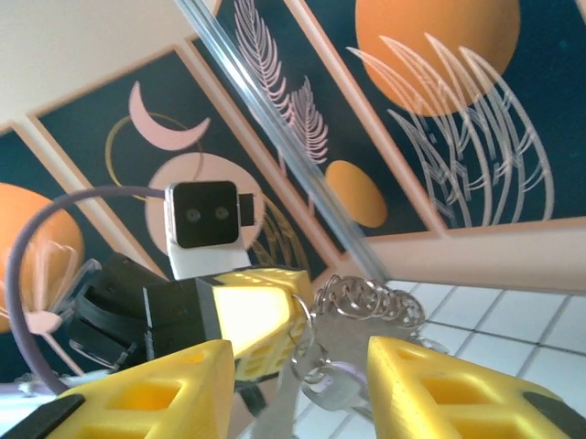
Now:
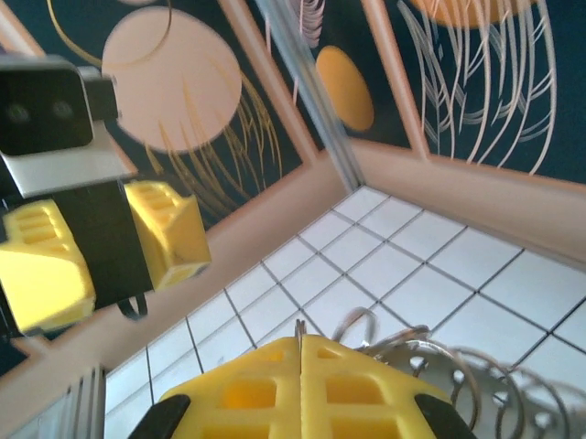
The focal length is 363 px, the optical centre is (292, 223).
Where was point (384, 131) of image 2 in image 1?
[399, 221]
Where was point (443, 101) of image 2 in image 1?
[446, 178]
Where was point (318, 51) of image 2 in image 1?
[326, 167]
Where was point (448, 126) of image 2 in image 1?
[456, 199]
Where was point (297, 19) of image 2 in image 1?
[304, 146]
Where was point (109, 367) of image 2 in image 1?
out of view
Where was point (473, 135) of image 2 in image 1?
[481, 200]
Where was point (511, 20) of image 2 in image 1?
[482, 99]
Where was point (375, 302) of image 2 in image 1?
hidden
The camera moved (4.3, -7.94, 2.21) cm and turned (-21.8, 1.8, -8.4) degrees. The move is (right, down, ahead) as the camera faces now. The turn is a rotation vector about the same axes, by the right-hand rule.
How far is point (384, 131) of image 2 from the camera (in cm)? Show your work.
Same point in image 1: (399, 221)
Lens distortion: small
With the camera's turn undone = (399, 221) rotated by (21.8, -1.8, 8.4) degrees = (403, 93)
Shift in y = 93 - 131 = -38 px
Pixels from centre = 93 - 223 = -130 px
Depth = (focal length * move down - pixels from centre * move ahead) / shift = (363 * (-7.94) - (-130) * 2.21) / (-38) = (-2882.22 - (-287.3)) / (-38) = -2594.92 / (-38) = 68.3 cm
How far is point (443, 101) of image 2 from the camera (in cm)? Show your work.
Same point in image 1: (446, 178)
Lens distortion: small
With the camera's turn undone = (446, 178) rotated by (21.8, -1.8, 8.4) degrees = (466, 52)
Shift in y = 52 - 101 = -49 px
Pixels from centre = 52 - 223 = -171 px
Depth = (focal length * move down - pixels from centre * move ahead) / shift = (363 * (-7.94) - (-171) * 2.21) / (-49) = (-2882.22 - (-377.91)) / (-49) = -2504.31 / (-49) = 51.1 cm
